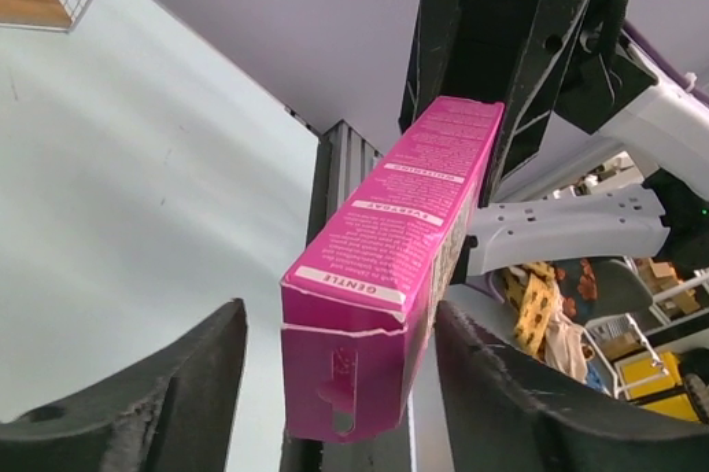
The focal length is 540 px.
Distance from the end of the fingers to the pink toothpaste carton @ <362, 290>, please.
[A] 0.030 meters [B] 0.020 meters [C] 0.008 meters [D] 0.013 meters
A
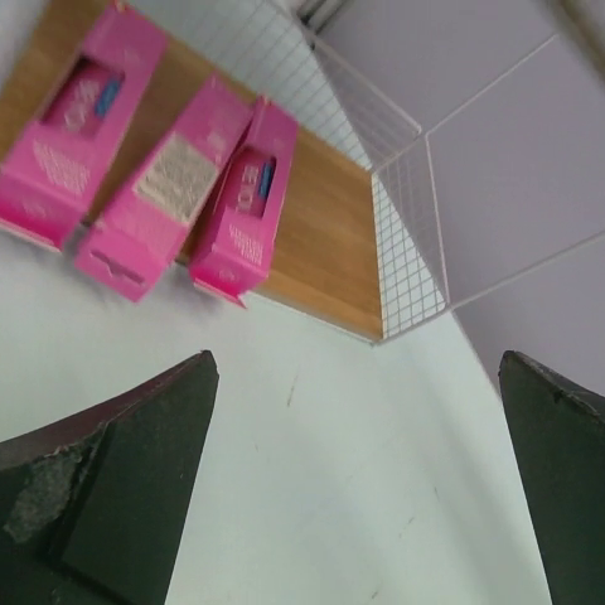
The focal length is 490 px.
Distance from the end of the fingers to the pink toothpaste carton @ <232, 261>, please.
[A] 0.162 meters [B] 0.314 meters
A
